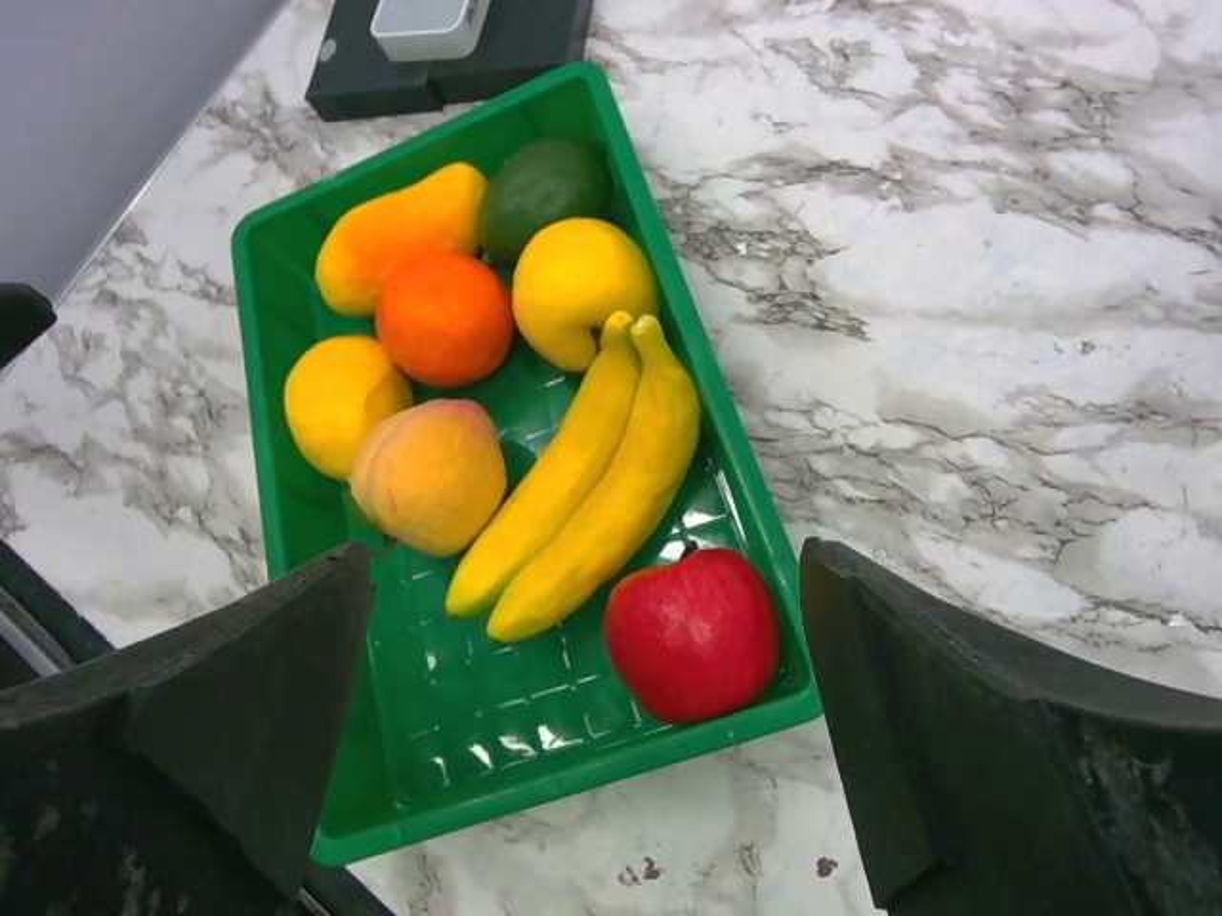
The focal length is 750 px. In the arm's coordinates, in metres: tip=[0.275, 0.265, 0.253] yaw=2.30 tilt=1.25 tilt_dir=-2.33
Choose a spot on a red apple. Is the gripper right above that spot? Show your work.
Red apple: pixel (690, 628)
Where the gripper would land: (708, 656)
Offset right in the image ≈ -0.006 m
Offset up in the image ≈ 0.011 m
Image right, in the arm's axes = (cos(yaw), sin(yaw)) = (cos(2.30), sin(2.30)) = (-0.666, 0.746)
Image up, in the arm's axes = (-sin(yaw), cos(yaw)) = (-0.746, -0.666)
Move = offset right * image right + offset up * image up = -0.006 * (-0.666, 0.746) + 0.011 * (-0.746, -0.666) = (-0.004, -0.012) m
Goal = tip + move = (0.275, 0.265) + (-0.004, -0.012) = (0.271, 0.253) m
Length of the move = sqrt((-0.004)^2 + (-0.012)^2) = 0.013 m
Lined up (within 0.02 m)? 0.013 < 0.02, so yes
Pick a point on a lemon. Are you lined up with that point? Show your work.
Lemon: pixel (346, 386)
Where the gripper would land: (708, 656)
Offset right in the image ≈ -0.186 m
Offset up in the image ≈ 0.147 m
Image right, in the arm's axes = (cos(yaw), sin(yaw)) = (cos(2.30), sin(2.30)) = (-0.666, 0.746)
Image up, in the arm's axes = (-sin(yaw), cos(yaw)) = (-0.746, -0.666)
Move = offset right * image right + offset up * image up = -0.186 * (-0.666, 0.746) + 0.147 * (-0.746, -0.666) = (0.014, -0.237) m
Goal = tip + move = (0.275, 0.265) + (0.014, -0.237) = (0.289, 0.028) m
Length of the move = sqrt(0.014^2 + (-0.237)^2) = 0.237 m
Lined up (within 0.02 m)? 0.237 >= 0.02, so no
